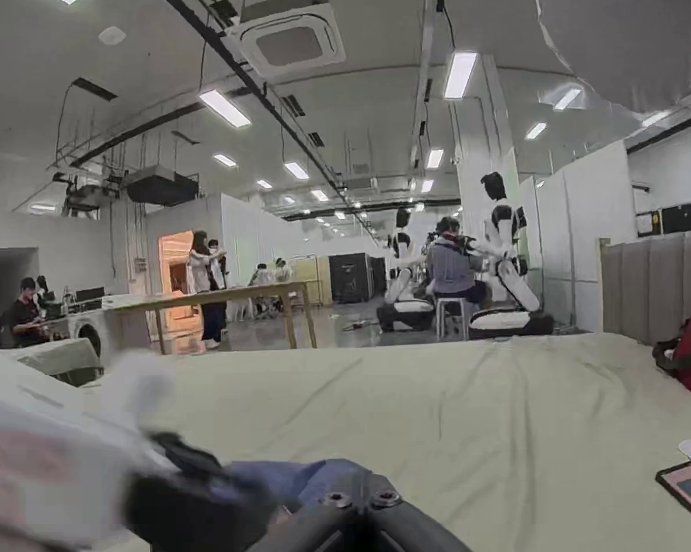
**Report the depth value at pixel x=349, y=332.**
Looks like 439.3 cm.

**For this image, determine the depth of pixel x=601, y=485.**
Depth: 25.1 cm.

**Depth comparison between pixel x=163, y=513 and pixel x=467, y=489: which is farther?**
Pixel x=467, y=489 is further.

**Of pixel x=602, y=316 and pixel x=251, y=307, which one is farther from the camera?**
Pixel x=251, y=307 is farther.

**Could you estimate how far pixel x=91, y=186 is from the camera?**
631.2 cm from the camera.

